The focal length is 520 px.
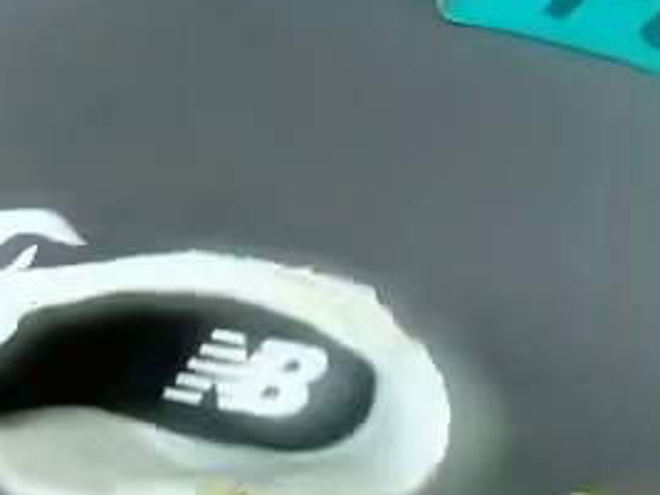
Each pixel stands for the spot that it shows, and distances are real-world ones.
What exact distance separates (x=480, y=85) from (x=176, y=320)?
0.632ft

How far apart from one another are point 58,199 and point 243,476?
159mm

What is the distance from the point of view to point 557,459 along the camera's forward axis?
9.51 inches

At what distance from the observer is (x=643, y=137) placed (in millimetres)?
272

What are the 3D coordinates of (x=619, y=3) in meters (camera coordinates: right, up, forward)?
(0.141, 0.132, 0.219)

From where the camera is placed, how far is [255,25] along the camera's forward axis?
9.96 inches

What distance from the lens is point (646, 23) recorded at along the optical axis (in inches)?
9.07

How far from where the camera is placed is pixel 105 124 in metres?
0.24

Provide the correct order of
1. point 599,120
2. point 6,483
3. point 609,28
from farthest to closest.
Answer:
point 599,120 → point 609,28 → point 6,483

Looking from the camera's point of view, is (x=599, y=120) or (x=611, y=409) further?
(x=599, y=120)

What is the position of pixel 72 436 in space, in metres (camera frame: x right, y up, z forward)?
(-0.125, -0.083, 0.215)

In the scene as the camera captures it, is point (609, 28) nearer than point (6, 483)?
No

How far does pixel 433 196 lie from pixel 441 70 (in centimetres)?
7.0

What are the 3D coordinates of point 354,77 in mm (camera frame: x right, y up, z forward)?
(10, 86, 255)

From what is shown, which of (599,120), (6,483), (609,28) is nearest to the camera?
(6,483)

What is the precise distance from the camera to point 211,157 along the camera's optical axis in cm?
24.2

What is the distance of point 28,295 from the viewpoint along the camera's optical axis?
223 millimetres

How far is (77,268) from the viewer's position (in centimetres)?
22.8

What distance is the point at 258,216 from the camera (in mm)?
241

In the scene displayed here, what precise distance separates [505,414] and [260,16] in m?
0.24

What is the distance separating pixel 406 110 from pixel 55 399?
8.68 inches

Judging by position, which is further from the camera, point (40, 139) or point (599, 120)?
point (599, 120)

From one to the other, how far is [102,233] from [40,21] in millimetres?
134
